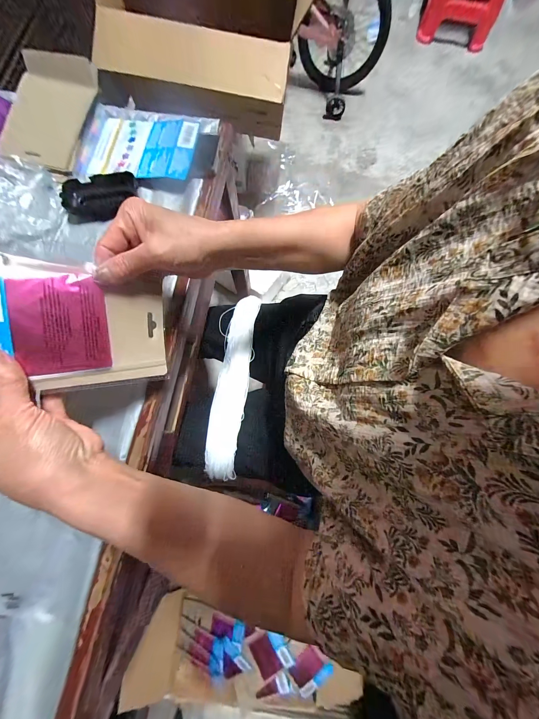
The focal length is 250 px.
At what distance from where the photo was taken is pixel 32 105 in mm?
535

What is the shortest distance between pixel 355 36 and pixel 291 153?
58.5 centimetres

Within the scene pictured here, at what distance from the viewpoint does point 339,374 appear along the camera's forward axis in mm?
290

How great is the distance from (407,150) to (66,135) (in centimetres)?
156.9

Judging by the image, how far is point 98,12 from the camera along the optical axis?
62.6 cm

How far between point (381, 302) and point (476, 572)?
0.212m

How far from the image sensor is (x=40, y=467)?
177mm

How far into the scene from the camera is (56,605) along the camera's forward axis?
28.6 cm

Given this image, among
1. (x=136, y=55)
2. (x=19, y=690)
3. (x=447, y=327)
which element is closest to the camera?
(x=447, y=327)

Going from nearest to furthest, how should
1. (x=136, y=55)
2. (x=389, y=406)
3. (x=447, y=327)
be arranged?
(x=447, y=327) < (x=389, y=406) < (x=136, y=55)

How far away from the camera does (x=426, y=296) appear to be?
0.206m

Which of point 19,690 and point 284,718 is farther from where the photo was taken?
point 284,718

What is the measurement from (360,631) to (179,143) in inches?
24.54

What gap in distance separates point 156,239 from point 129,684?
1135mm

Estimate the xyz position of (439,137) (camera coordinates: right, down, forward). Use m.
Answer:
(0.932, -1.219, 1.360)

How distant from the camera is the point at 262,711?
723mm

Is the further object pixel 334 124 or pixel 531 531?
pixel 334 124

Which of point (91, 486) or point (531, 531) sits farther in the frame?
point (91, 486)

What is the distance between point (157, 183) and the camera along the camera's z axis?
0.390 metres

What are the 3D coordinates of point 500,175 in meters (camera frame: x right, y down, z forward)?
(0.162, -0.129, 0.174)

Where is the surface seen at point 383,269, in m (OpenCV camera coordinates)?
(0.122, -0.097, 0.266)

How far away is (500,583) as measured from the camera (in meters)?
0.135

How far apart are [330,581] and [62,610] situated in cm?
32.0
